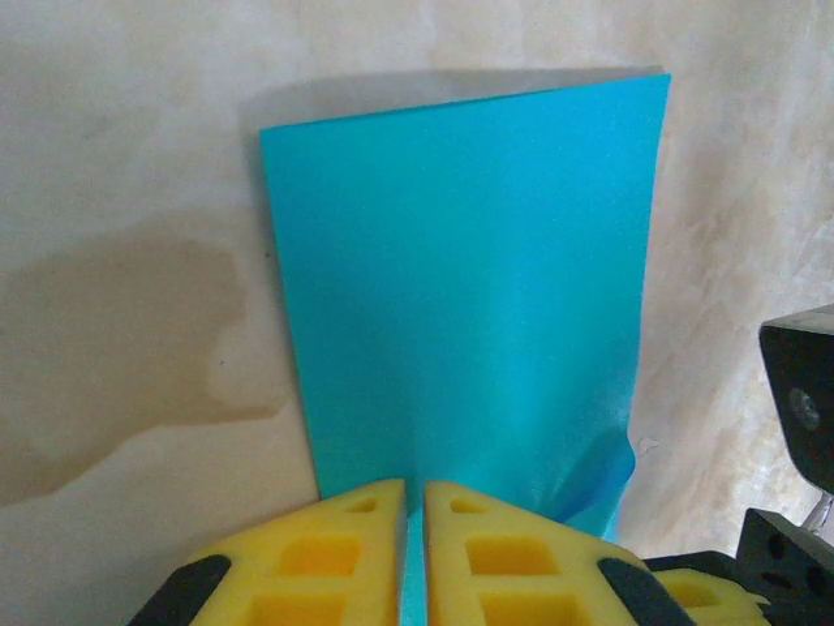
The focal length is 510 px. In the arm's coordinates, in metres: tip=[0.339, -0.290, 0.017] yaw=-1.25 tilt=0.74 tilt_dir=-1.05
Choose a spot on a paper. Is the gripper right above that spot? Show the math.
Paper: pixel (461, 274)
Spot straight below the gripper: (405, 499)
Error right in the image ~ 0.010 m
Error up in the image ~ 0.042 m
Image right, in the arm's axes = (cos(yaw), sin(yaw)) = (cos(-1.25), sin(-1.25)) = (0.315, -0.949)
Image up, in the arm's axes = (-sin(yaw), cos(yaw)) = (0.949, 0.315)
Move = error right * image right + error up * image up = 0.010 * (0.315, -0.949) + 0.042 * (0.949, 0.315) = (0.043, 0.004) m
Goal = tip + move = (0.339, -0.290) + (0.043, 0.004) = (0.382, -0.286) m
Length of the move = sqrt(0.043**2 + 0.004**2) = 0.043 m
Lined up (within 0.02 m)? 0.043 >= 0.02, so no
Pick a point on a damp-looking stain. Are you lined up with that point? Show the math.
Damp-looking stain: pixel (124, 339)
Spot straight below the gripper: (405, 499)
Error right in the image ~ -0.041 m
Error up in the image ~ 0.042 m
Image right, in the arm's axes = (cos(yaw), sin(yaw)) = (cos(-1.25), sin(-1.25)) = (0.315, -0.949)
Image up, in the arm's axes = (-sin(yaw), cos(yaw)) = (0.949, 0.315)
Move = error right * image right + error up * image up = -0.041 * (0.315, -0.949) + 0.042 * (0.949, 0.315) = (0.027, 0.052) m
Goal = tip + move = (0.339, -0.290) + (0.027, 0.052) = (0.366, -0.238) m
Length of the move = sqrt(0.027**2 + 0.052**2) = 0.059 m
Lined up (within 0.02 m)? 0.059 >= 0.02, so no
